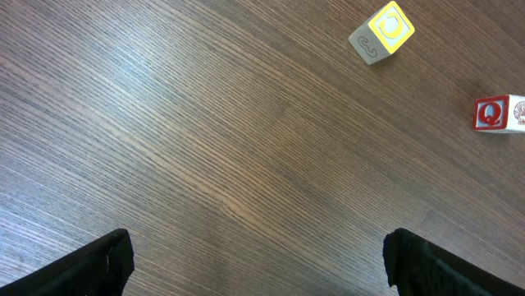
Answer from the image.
**If the photo is rotated 90 degrees clockwise, which ends up farther right: the pale wooden cube near (387, 29) or the red-faced cube near (500, 110)?**
the pale wooden cube

**If a sheet slid horizontally across the camera's lens and covered the red-faced cube near (500, 110) before the pale wooden cube near (387, 29), which side did it come in from, left or right?**
right

**If the robot pushed the red-faced cube near (500, 110) sideways toward the pale wooden cube near (387, 29), would it push to the right or left, as seen by the camera?**
left

